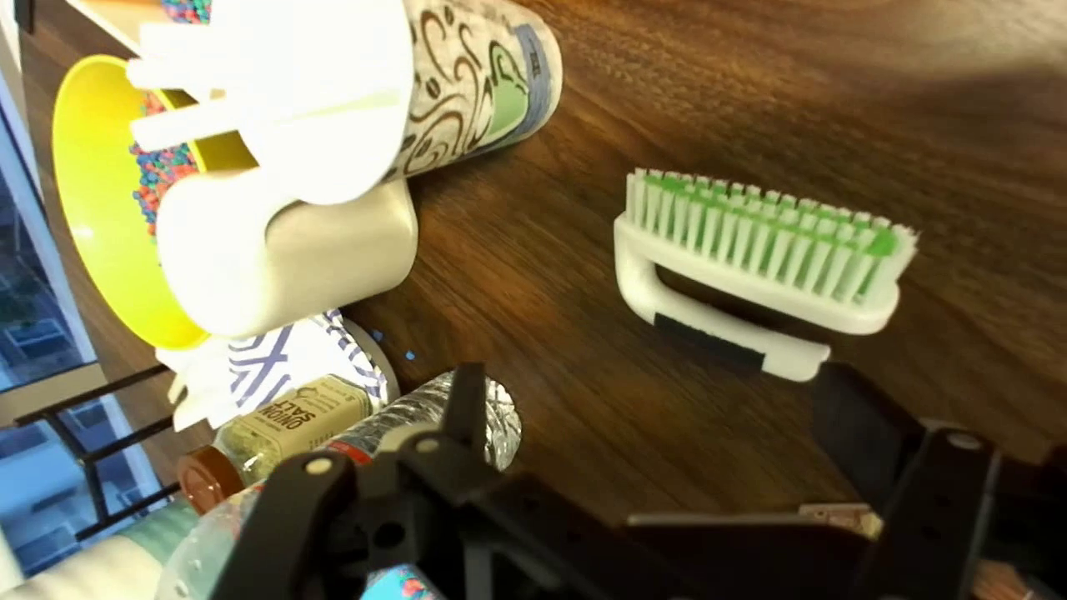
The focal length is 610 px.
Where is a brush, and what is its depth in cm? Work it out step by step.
Pixel: (805, 257)
Edge pixels: (615, 245), (893, 311)
Size in pixels = √((893 − 615)² + (311 − 245)²) = 286 px
True size ≈ 10.3 cm
Distance = focal length × true size / size in pixels = 610 × 10.3 / 286 = 22.0 cm
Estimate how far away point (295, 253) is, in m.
0.282
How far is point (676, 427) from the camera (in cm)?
29.4
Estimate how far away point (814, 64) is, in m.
0.223
